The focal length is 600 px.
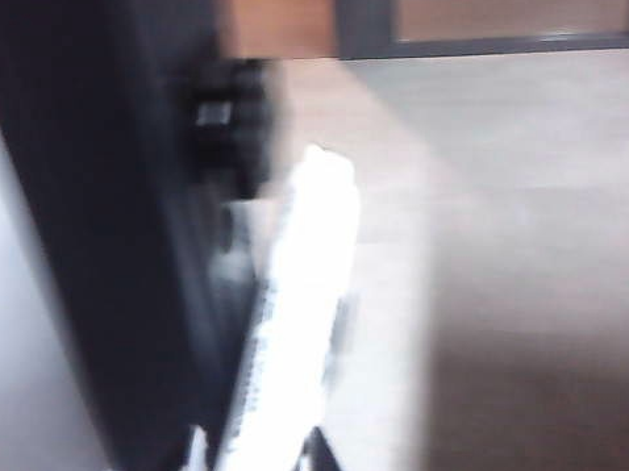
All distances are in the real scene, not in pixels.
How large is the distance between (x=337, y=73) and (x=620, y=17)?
1203mm

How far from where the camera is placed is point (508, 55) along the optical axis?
268.5 centimetres

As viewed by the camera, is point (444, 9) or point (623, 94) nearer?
point (623, 94)

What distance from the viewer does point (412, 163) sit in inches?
76.34

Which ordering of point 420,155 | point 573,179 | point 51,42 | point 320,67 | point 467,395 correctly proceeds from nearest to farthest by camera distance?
point 51,42, point 467,395, point 573,179, point 420,155, point 320,67

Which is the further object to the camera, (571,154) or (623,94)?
(623,94)

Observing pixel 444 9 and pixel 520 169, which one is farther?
pixel 444 9

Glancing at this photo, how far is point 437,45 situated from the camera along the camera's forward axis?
2595 mm

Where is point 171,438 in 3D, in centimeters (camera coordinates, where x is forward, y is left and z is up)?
(12.7, 3.0, -4.2)

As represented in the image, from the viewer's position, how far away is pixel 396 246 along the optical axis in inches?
62.06

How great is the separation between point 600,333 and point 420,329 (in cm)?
36.9

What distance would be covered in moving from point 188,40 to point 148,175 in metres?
0.022

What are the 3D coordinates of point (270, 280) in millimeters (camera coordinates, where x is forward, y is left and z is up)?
(118, 9, -9)

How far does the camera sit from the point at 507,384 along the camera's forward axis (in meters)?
1.182

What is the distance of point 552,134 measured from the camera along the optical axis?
2018 mm

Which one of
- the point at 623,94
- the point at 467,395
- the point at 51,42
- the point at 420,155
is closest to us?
the point at 51,42

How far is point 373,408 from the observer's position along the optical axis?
1.164m

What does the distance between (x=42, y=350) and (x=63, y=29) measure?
9.2 centimetres

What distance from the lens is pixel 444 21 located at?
2.538m

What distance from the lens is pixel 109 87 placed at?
0.084 meters

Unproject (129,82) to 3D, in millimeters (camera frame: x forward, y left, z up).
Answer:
(84, 26, 22)

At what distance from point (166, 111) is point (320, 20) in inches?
118.13
